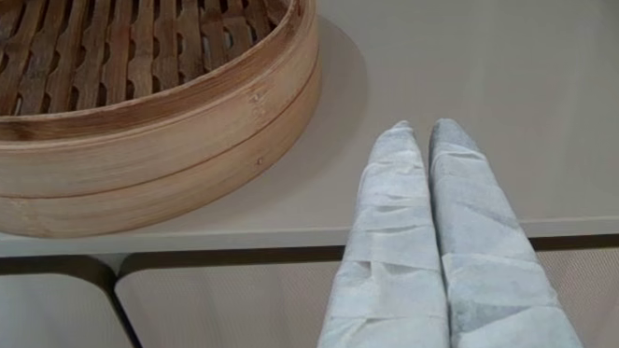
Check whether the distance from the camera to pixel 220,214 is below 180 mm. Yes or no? no
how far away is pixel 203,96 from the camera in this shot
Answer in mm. about 318 mm
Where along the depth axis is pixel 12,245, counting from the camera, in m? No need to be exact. about 0.35 m
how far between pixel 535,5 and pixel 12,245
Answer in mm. about 421 mm
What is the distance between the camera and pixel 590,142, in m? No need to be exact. about 0.37 m
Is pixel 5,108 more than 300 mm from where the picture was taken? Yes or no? yes
